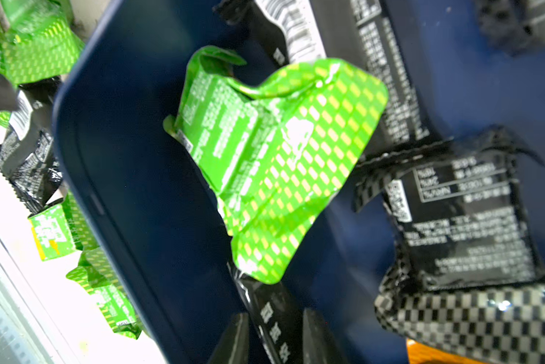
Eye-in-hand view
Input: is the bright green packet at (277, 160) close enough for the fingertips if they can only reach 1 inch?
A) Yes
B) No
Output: B) No
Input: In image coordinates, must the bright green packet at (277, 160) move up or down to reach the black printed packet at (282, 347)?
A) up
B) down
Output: B) down
